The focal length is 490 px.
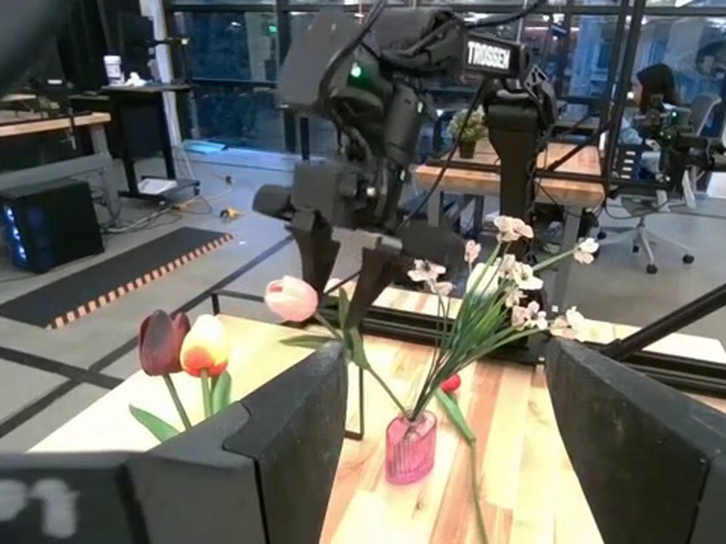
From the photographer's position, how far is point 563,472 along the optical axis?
22.50 inches

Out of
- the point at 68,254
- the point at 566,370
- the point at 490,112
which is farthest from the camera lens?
the point at 68,254

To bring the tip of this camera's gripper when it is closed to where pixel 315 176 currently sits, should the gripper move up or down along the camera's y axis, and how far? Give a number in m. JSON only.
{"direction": "up", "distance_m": 0.092}

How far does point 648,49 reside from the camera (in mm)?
3977

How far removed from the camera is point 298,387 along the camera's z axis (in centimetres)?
8.1

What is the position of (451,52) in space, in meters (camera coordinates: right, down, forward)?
(0.074, -0.182, 0.401)

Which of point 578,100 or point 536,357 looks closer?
point 536,357

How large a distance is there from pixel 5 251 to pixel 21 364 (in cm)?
142.7

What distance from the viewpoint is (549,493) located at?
544mm

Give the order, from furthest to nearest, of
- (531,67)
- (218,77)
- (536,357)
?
(218,77), (536,357), (531,67)

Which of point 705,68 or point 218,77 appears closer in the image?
point 705,68

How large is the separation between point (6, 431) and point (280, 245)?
6.244 feet

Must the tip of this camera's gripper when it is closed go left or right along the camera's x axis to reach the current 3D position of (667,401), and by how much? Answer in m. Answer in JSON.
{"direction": "right", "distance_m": 0.026}

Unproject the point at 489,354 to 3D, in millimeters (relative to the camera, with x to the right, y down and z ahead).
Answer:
(210, 137, 795)

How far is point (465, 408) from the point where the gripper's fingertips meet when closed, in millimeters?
616

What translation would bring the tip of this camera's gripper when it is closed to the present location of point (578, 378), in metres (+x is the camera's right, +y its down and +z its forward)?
(0.020, 0.000, -0.021)

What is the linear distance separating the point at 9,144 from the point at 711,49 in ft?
16.726

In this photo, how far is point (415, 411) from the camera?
0.556 meters

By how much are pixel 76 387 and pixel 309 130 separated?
10.981 feet

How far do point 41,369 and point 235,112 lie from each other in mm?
3686

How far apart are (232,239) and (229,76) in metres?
2.393

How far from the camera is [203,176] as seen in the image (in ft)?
16.362

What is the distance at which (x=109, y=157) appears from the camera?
3.594m

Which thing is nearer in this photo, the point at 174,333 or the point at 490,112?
the point at 174,333

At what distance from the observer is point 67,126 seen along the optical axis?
10.714 feet

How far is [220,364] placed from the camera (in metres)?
0.347

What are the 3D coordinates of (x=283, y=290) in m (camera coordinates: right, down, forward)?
(-0.063, 0.015, 0.402)
